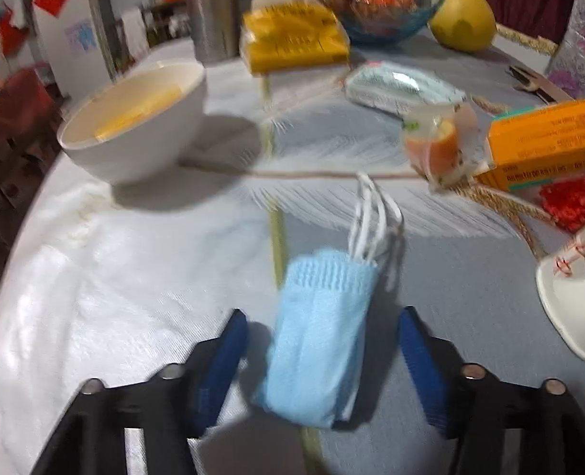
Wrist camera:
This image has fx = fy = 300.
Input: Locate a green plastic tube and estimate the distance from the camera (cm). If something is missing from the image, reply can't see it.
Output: can't see it
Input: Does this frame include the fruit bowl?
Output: Yep
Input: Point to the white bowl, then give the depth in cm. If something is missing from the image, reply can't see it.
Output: x=133, y=124, 13.3 centimeters
